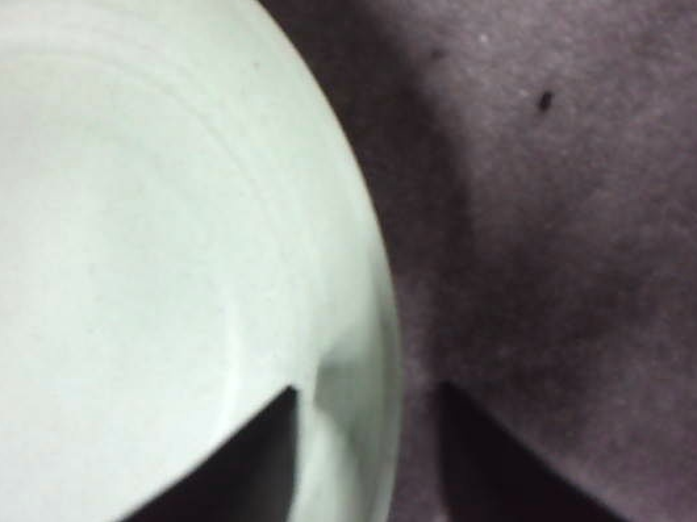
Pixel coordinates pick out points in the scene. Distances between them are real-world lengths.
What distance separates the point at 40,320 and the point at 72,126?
5.0cm

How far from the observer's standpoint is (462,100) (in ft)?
0.41

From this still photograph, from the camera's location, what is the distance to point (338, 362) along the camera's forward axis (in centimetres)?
12.4

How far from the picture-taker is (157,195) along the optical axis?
144 mm

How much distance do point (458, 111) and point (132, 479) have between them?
11.9cm

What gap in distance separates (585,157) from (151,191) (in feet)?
0.32

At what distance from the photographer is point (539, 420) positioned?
0.12 m

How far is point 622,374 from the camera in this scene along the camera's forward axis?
0.12 metres

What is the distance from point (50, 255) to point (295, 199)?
7.0 cm

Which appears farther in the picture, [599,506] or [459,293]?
[459,293]

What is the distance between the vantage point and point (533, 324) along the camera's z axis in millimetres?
122

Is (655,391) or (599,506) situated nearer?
(599,506)

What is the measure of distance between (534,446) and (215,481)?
0.07 meters

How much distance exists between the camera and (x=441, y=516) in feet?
0.43

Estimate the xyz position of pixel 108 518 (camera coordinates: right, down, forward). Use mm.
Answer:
(-61, 66, 155)

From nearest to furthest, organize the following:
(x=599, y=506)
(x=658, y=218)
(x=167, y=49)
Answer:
(x=599, y=506) < (x=658, y=218) < (x=167, y=49)

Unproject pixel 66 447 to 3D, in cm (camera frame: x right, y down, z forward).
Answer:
(-7.3, 4.8, 15.6)

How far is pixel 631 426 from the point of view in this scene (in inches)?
4.63

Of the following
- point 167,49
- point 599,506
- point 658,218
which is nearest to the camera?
point 599,506

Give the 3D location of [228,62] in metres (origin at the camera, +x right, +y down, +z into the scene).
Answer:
(-0.025, -0.042, 0.126)

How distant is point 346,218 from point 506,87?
4.4cm

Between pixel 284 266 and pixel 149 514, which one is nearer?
pixel 149 514

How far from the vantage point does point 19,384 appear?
159 millimetres
